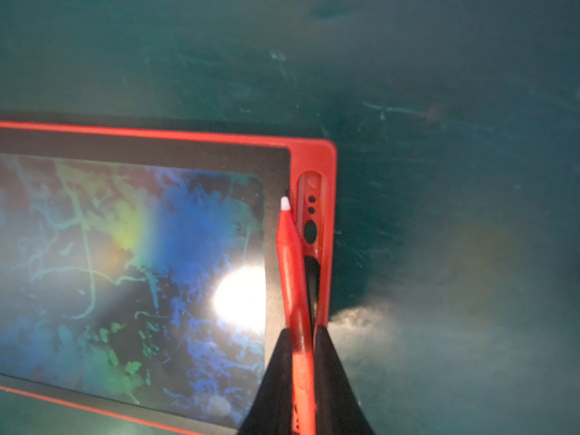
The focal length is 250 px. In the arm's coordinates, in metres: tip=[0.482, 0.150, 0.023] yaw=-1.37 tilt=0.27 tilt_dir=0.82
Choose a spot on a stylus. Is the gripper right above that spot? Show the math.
Stylus: pixel (290, 257)
Spot straight below the gripper: (300, 345)
Gap right in the image ≈ -0.003 m
Gap up in the image ≈ 0.036 m
Image right, in the arm's axes = (cos(yaw), sin(yaw)) = (cos(-1.37), sin(-1.37)) = (0.199, -0.980)
Image up, in the arm's axes = (-sin(yaw), cos(yaw)) = (0.980, 0.199)
Move = gap right × image right + gap up × image up = -0.003 × (0.199, -0.980) + 0.036 × (0.980, 0.199) = (0.035, 0.010) m
Goal = tip + move = (0.482, 0.150) + (0.035, 0.010) = (0.517, 0.160) m
Length of the move = √(0.035² + 0.010²) = 0.036 m
Lined up (within 0.02 m)? 0.036 ≥ 0.02, so no
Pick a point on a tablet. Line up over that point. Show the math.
Tablet: pixel (137, 131)
Spot straight below the gripper: (300, 345)
Gap right in the image ≈ -0.062 m
Gap up in the image ≈ 0.074 m
Image right, in the arm's axes = (cos(yaw), sin(yaw)) = (cos(-1.37), sin(-1.37)) = (0.199, -0.980)
Image up, in the arm's axes = (-sin(yaw), cos(yaw)) = (0.980, 0.199)
Move = gap right × image right + gap up × image up = -0.062 × (0.199, -0.980) + 0.074 × (0.980, 0.199) = (0.060, 0.075) m
Goal = tip + move = (0.482, 0.150) + (0.060, 0.075) = (0.542, 0.225) m
Length of the move = √(0.060² + 0.075²) = 0.096 m
Lined up before the move (within 0.02 m)? 0.096 ≥ 0.02, so no
